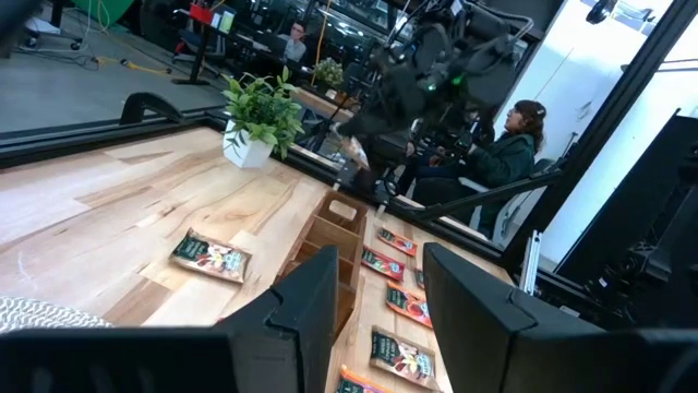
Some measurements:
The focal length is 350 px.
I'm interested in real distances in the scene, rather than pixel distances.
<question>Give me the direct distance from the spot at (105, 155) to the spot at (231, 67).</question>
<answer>They're about 379.9 cm apart.</answer>
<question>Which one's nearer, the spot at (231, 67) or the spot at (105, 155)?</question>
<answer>Should be the spot at (105, 155).</answer>
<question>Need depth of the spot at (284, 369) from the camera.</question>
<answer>I'd estimate 5.2 cm.</answer>
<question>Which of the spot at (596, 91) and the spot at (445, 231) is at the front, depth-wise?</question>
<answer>It looks like the spot at (445, 231) is nearer.</answer>
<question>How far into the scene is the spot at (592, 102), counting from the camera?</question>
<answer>Approximately 322.0 cm.</answer>
